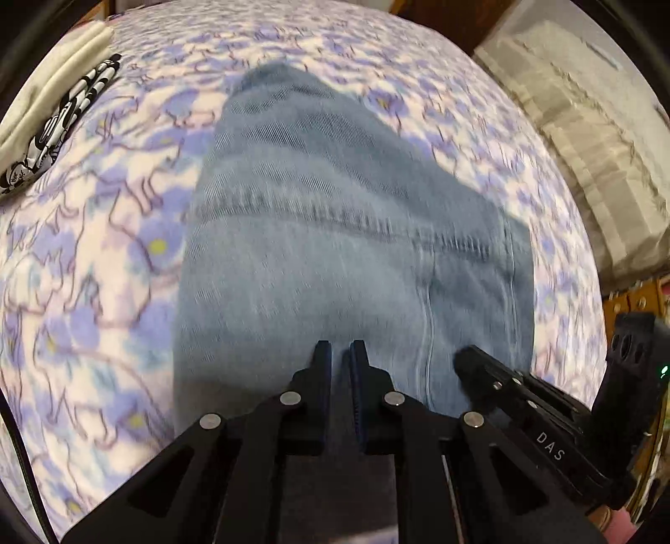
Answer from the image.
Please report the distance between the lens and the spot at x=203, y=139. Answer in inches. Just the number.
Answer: 7.1
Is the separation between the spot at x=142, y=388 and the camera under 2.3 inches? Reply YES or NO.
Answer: NO
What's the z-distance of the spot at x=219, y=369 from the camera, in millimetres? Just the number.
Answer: 100
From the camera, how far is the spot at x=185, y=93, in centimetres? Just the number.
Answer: 18.9
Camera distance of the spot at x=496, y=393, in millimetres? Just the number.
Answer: 140
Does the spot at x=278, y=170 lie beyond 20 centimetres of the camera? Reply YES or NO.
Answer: NO
